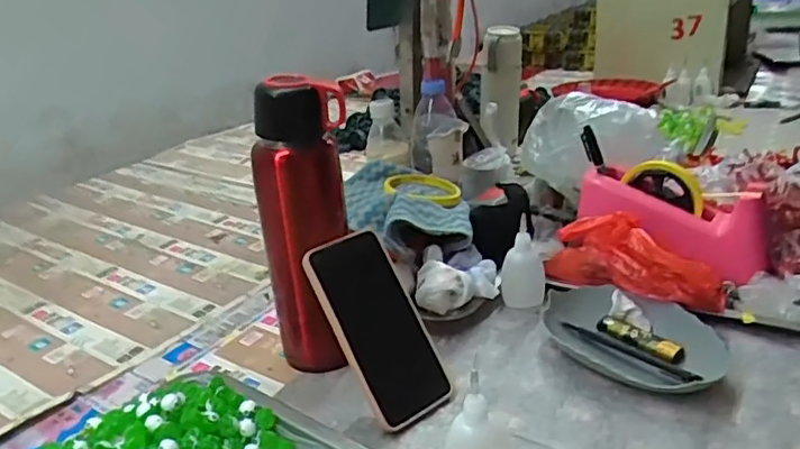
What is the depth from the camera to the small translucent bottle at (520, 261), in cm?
66.9
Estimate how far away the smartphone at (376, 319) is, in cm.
53.8
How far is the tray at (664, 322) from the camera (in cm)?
58.1
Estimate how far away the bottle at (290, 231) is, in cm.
56.5
